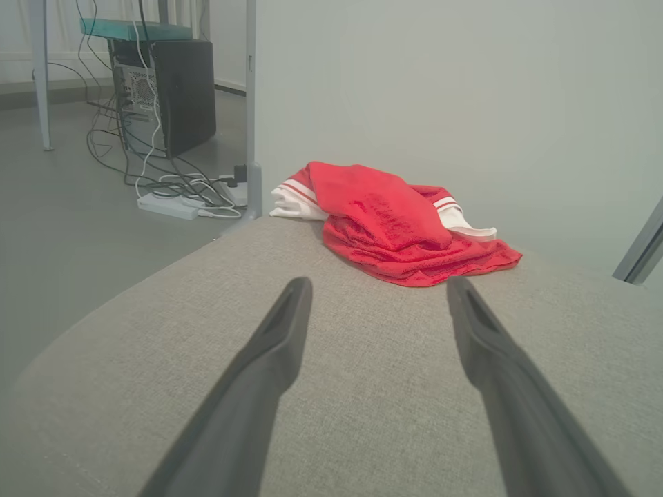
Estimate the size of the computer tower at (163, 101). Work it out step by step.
Physical size: about 44.5 cm
Edges: (160, 41), (166, 156)
Apparent size = sqrt((166 - 160)^2 + (156 - 41)^2) = 115 px
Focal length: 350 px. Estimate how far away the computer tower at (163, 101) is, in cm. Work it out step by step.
Depth = focal length * physical size / apparent size = 350 * 44.5 / 115 = 135.4 cm
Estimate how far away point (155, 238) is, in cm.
105.9
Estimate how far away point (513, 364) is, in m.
0.074
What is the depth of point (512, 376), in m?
0.071
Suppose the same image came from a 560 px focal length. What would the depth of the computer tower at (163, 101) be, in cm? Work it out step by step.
Depth = focal length * physical size / apparent size = 560 * 44.5 / 115 = 216.7 cm
